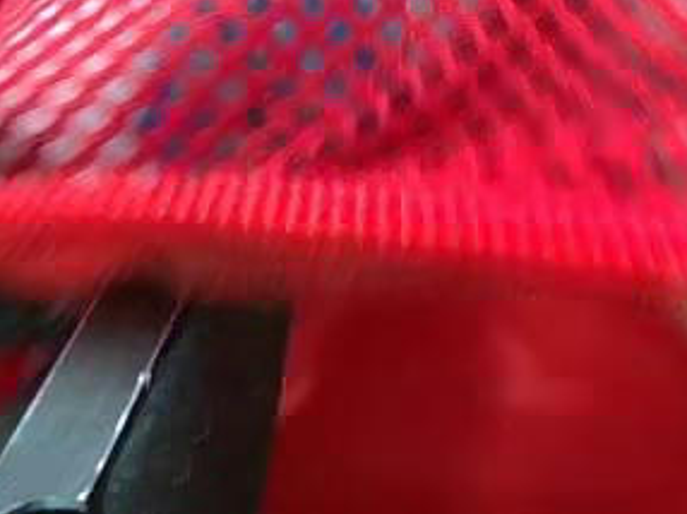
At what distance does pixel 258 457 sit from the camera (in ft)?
0.271

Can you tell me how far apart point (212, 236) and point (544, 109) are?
0.084 ft

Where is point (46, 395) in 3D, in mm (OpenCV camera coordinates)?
(-19, 9, 65)

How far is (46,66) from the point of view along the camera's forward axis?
2.97 inches

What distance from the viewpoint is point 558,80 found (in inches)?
2.70

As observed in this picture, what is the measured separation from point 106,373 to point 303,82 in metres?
0.025

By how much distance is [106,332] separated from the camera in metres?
0.068

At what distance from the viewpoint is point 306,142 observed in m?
0.070

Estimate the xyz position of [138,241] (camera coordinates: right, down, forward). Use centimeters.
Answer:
(-1.4, -0.1, 6.6)

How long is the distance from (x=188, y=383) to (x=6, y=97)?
0.025 meters

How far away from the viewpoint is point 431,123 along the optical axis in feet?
0.230

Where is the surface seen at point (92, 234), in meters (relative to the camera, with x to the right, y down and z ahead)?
(-0.016, -0.002, 0.065)

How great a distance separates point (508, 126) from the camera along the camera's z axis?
6.9 cm

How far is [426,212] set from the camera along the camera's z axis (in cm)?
6.0

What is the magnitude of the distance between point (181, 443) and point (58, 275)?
0.015m

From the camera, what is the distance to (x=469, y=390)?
0.102m
